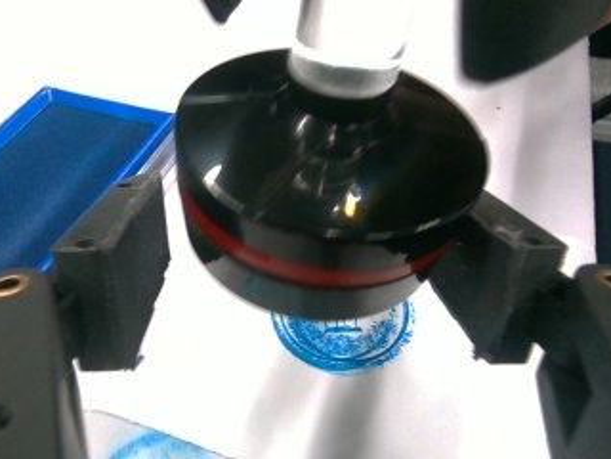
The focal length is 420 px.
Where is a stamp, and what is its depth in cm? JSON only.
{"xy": [344, 347], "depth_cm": 13.6}
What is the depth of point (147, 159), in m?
0.182
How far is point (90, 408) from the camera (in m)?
0.133
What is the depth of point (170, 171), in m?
0.192
